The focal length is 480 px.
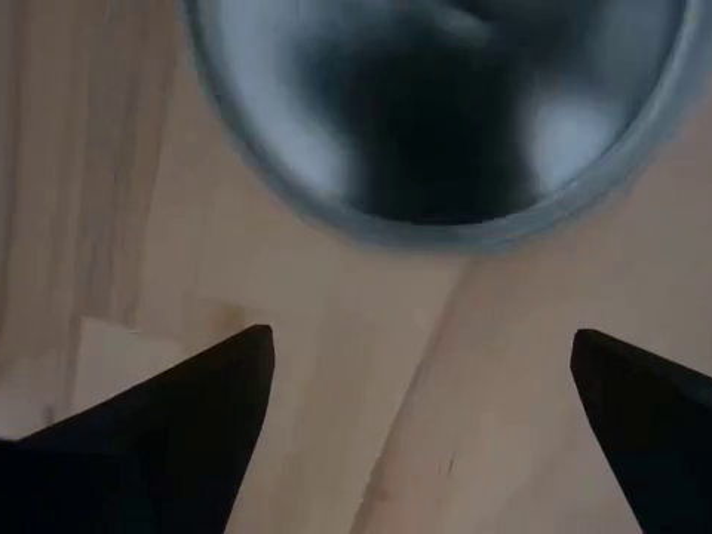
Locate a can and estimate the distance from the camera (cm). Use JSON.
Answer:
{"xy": [454, 103], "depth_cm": 15.4}

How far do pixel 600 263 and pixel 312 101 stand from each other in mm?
116

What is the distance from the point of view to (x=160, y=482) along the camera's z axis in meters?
0.064

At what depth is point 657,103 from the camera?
0.147m

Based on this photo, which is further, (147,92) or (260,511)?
(260,511)

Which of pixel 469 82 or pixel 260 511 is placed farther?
pixel 260 511

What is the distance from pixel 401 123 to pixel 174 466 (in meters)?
0.125

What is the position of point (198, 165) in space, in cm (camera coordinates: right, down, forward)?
(-5.5, -3.5, 17.2)

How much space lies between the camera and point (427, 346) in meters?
0.188

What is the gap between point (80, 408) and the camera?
0.219 meters

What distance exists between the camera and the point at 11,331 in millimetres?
207

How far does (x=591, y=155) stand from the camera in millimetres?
155

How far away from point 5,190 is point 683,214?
0.243 meters

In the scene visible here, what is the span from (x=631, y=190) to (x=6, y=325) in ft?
0.811

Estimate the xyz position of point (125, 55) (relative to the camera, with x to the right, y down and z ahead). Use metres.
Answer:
(-0.075, -0.069, 0.161)

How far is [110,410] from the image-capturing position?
68mm

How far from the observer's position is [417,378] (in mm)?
194
